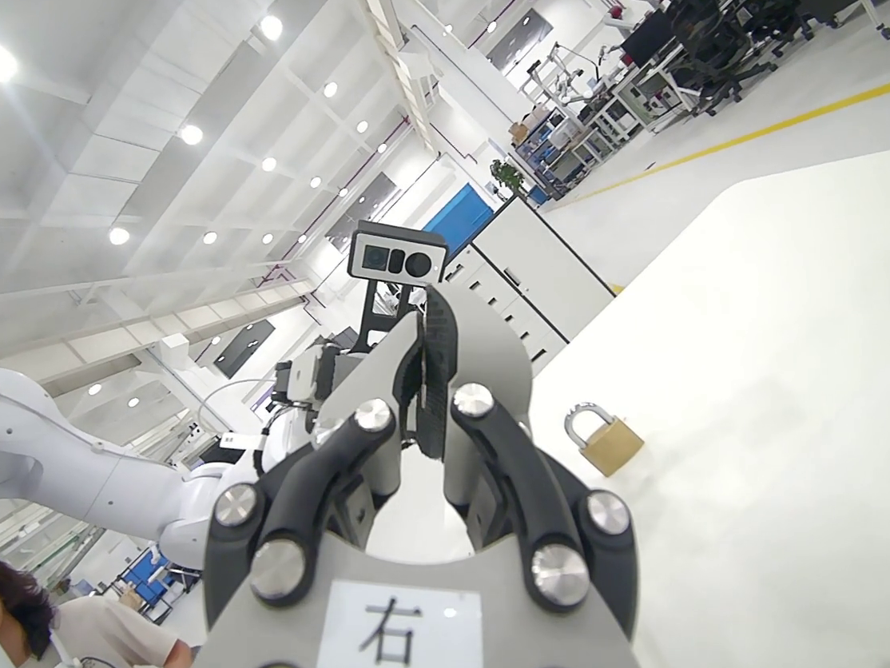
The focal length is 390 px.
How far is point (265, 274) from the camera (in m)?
6.111
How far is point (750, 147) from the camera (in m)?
2.288
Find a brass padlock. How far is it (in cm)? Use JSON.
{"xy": [614, 443], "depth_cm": 31.0}
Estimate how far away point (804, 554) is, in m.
0.166
